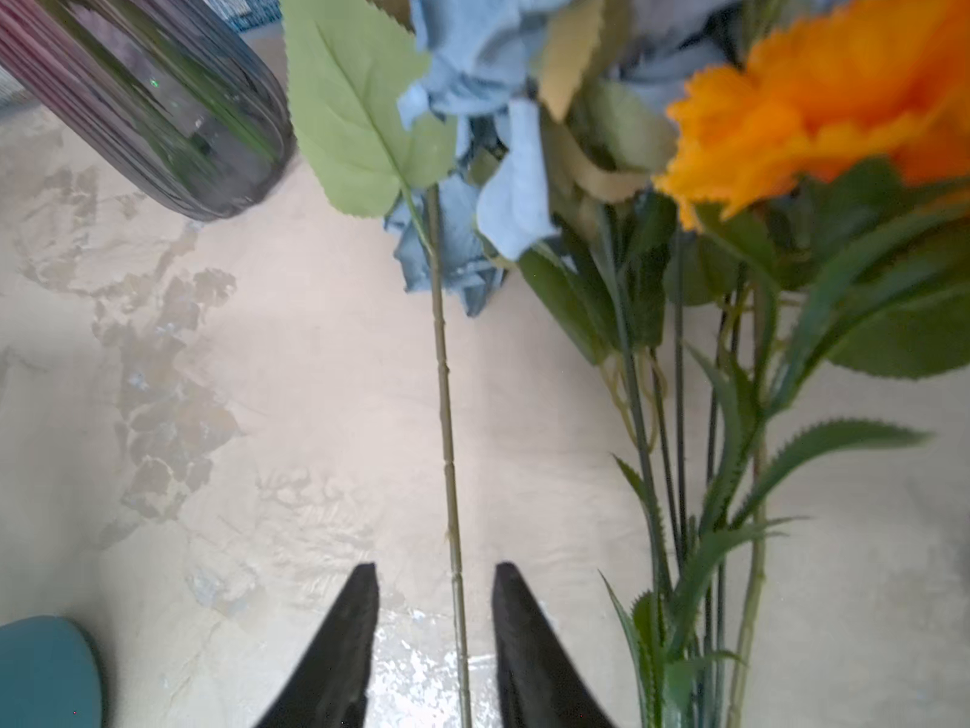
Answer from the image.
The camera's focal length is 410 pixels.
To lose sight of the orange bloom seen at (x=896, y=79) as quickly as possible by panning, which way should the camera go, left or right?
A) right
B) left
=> B
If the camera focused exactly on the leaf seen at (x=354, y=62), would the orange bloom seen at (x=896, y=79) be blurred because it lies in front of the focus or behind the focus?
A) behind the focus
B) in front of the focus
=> B
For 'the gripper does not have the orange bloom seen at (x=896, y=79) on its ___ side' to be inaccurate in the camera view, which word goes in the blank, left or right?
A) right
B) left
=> A
